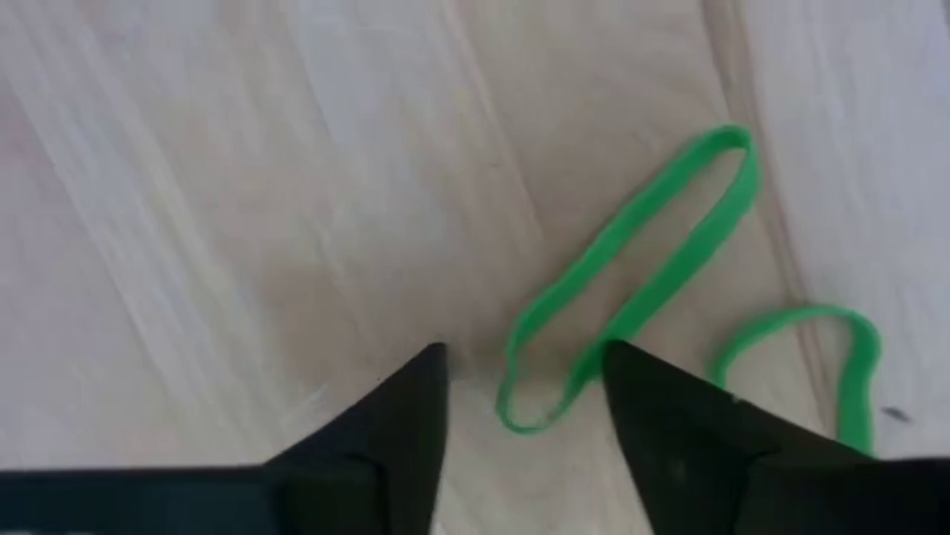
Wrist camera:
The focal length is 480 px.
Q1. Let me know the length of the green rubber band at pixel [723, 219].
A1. 7.9 cm

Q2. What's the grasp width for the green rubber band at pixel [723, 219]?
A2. 2.1 cm

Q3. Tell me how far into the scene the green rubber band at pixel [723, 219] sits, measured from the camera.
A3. 10.1 cm

